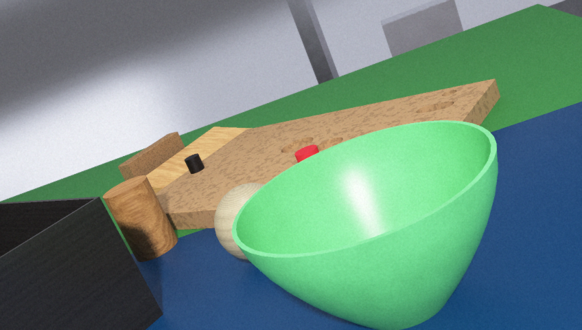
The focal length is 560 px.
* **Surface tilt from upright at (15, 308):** 0°
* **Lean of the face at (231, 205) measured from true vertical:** 54°
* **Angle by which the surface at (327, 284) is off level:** 70°
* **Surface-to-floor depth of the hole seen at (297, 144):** 0.005 meters
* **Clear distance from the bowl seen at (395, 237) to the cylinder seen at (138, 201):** 0.128 meters
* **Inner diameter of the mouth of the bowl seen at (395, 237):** 0.086 meters
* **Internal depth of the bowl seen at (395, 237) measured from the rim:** 0.043 meters
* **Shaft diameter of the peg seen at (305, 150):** 0.014 meters
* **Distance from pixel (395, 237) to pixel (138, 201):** 0.209 meters
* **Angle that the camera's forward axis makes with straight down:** 73°
